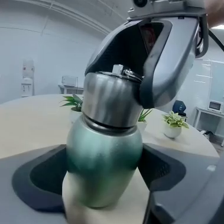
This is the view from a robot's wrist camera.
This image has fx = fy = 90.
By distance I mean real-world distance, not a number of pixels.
The vector from point (x=77, y=87) to point (x=43, y=133) has a length of two hundred twelve centimetres.
Point (x=87, y=25) sits deeper in the scene than point (x=43, y=133), by one hundred eighty-six centimetres.
From where the picture was taken, point (x=95, y=35) is about two hundred thirty-nine centimetres away.
The straight-line distance between point (x=52, y=91) and point (x=95, y=35) is two hundred forty-two centimetres.
The estimated depth of point (x=70, y=114) from the camera is twenty-four centimetres.
